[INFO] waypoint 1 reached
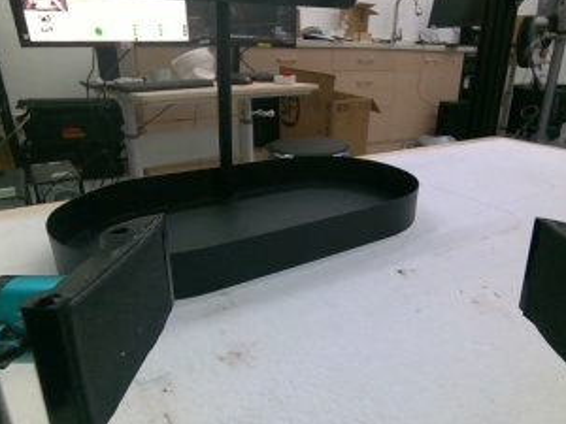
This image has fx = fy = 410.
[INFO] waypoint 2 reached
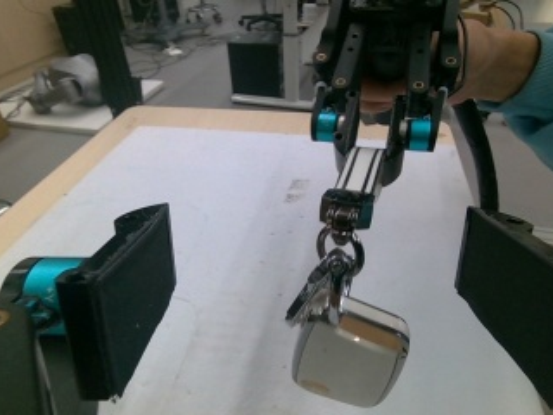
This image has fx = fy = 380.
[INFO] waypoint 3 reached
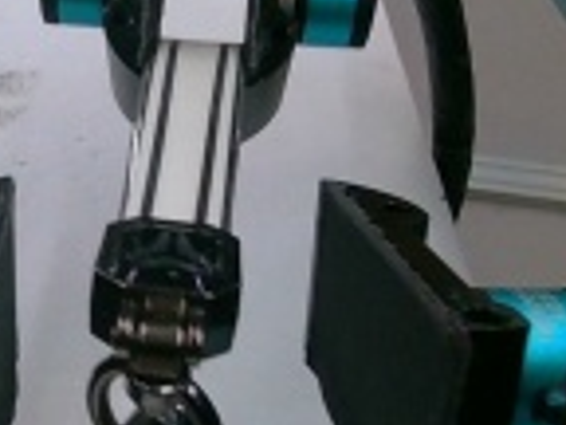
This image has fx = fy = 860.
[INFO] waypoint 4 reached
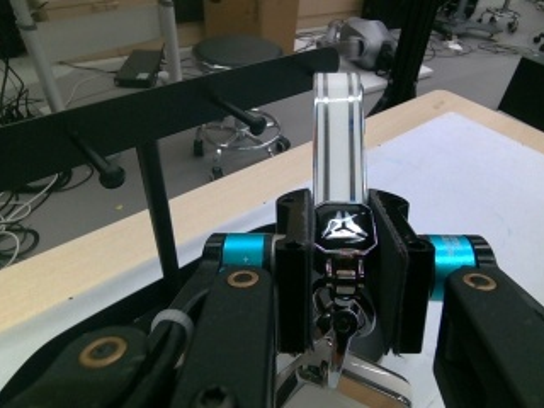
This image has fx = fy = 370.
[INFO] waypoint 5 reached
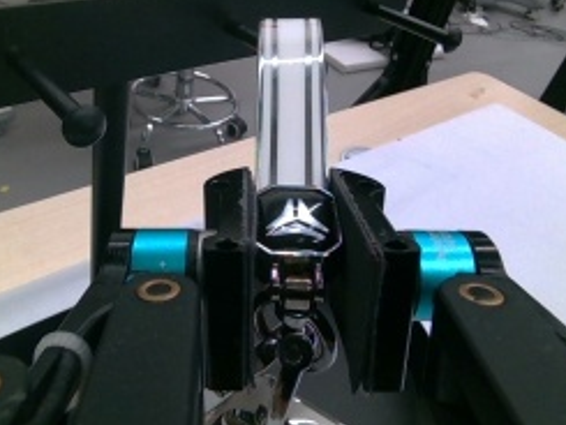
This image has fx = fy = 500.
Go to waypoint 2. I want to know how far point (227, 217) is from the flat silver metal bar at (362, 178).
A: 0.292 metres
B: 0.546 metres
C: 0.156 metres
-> A
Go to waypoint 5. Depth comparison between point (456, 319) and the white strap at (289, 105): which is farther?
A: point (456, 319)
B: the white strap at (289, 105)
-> B
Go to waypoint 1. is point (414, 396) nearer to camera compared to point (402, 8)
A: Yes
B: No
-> A
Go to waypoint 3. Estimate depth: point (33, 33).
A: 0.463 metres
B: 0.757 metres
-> A
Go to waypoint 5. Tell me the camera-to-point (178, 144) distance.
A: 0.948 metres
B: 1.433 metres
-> B
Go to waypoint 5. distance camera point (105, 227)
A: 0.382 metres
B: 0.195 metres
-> B
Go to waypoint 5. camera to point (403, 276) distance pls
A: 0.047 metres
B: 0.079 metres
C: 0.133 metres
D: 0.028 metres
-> B
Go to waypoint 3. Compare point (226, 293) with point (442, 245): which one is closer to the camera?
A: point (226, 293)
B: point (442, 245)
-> A
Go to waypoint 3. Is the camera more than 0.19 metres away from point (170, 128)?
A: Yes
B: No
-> B
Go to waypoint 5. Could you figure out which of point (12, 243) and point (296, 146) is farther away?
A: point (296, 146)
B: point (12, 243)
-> B
